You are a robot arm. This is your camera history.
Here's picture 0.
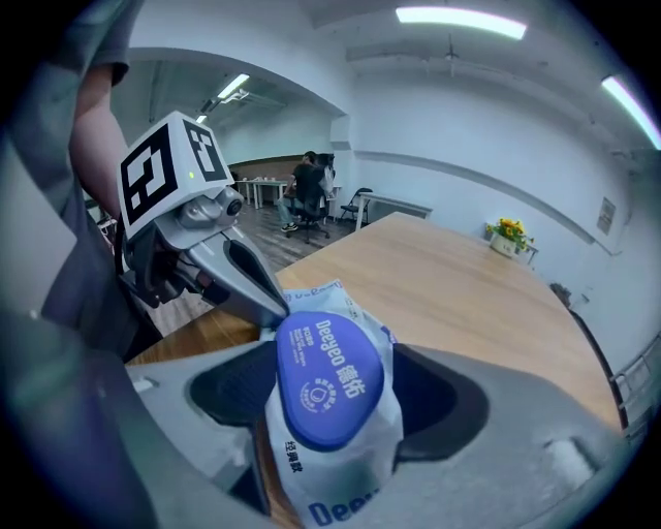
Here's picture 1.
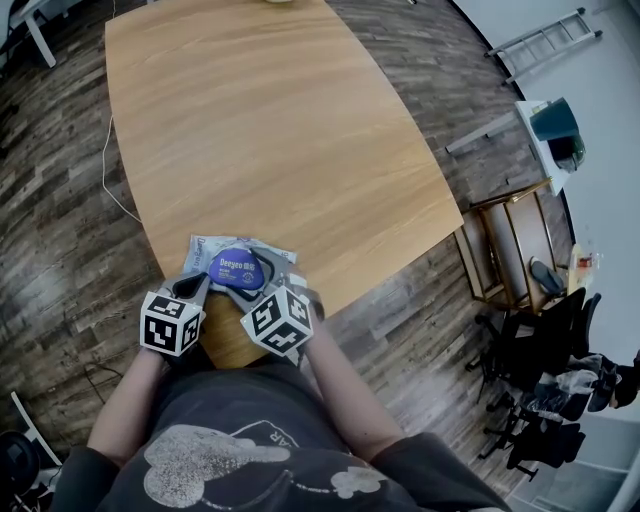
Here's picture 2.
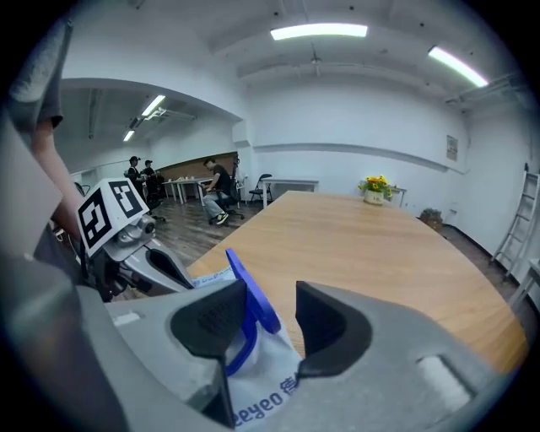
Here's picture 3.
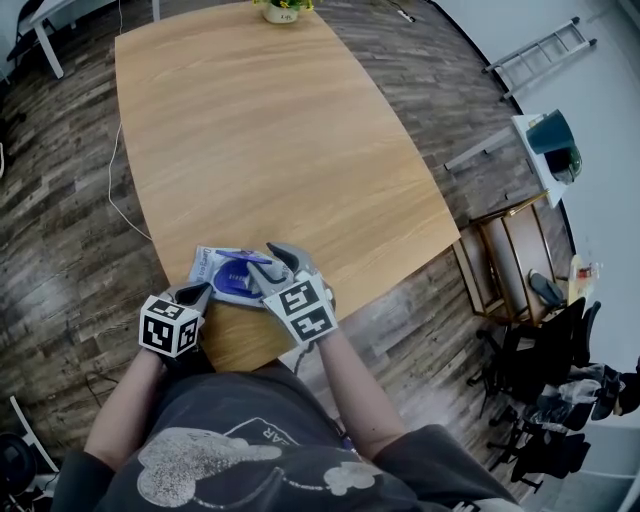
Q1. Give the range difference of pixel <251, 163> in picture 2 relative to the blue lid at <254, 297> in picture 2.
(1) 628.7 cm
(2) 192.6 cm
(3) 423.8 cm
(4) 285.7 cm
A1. (4) 285.7 cm

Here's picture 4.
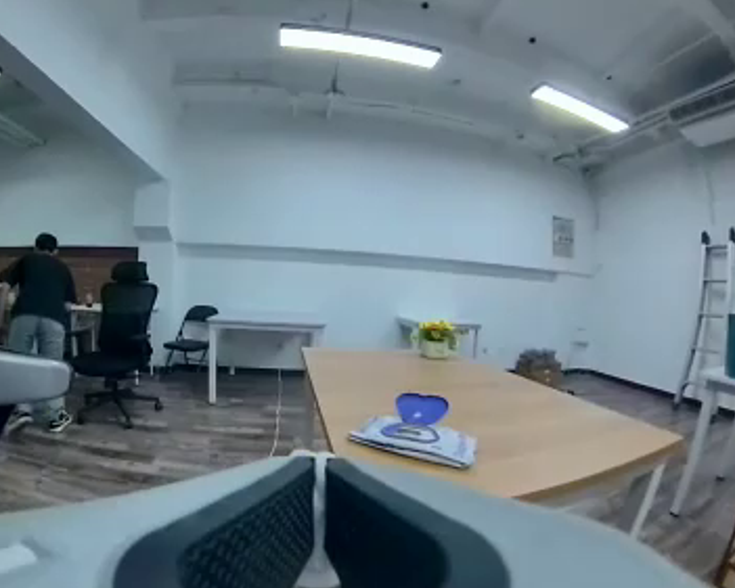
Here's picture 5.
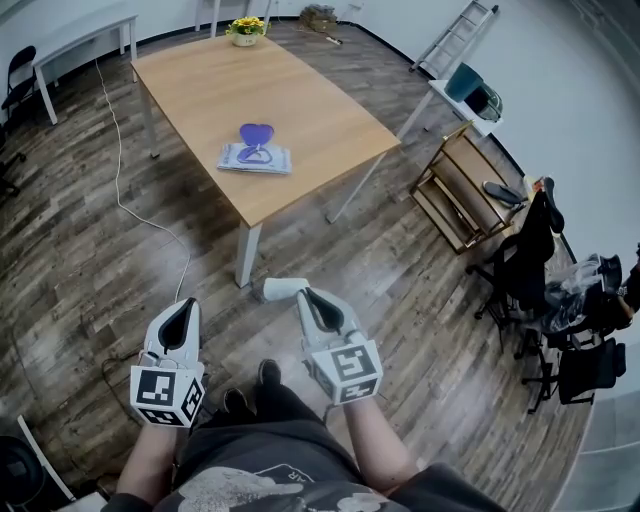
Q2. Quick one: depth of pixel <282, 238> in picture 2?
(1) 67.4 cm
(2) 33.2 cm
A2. (2) 33.2 cm

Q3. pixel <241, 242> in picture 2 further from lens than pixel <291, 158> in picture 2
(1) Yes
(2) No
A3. (2) No

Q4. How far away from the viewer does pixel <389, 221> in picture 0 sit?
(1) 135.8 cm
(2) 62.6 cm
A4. (2) 62.6 cm

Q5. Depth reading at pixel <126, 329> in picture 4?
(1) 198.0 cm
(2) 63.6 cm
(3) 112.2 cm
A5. (1) 198.0 cm

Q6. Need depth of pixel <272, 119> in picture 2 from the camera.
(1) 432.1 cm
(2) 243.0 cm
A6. (2) 243.0 cm

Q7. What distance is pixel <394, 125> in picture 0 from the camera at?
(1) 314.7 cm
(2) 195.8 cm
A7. (2) 195.8 cm

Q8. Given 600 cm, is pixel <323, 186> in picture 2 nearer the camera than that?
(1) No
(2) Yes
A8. (2) Yes

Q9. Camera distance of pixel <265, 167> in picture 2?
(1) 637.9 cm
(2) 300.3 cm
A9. (2) 300.3 cm

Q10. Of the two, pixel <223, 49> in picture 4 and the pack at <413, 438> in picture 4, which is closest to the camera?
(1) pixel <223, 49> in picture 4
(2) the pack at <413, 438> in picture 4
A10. (2) the pack at <413, 438> in picture 4

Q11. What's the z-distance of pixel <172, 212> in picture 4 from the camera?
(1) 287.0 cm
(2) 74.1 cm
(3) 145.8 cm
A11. (1) 287.0 cm

